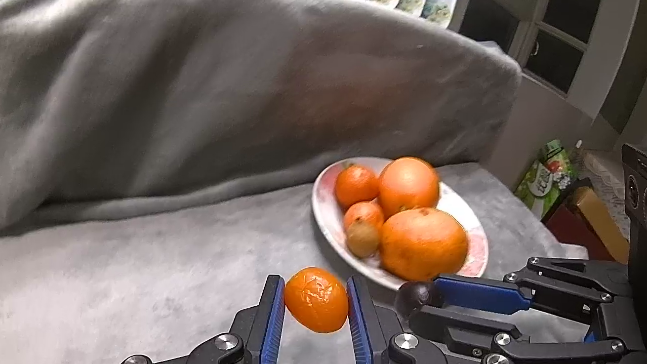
From where this photo was taken, how far away is the small wrinkled mandarin in inches?
4.4
Find the true width of the small wrinkled mandarin. Answer in inches.
1.1
What depth does the camera see the grey blanket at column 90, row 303 at in inches?
6.4
How far is the grey blanket located from the small wrinkled mandarin at column 316, row 299 in inches?
6.7
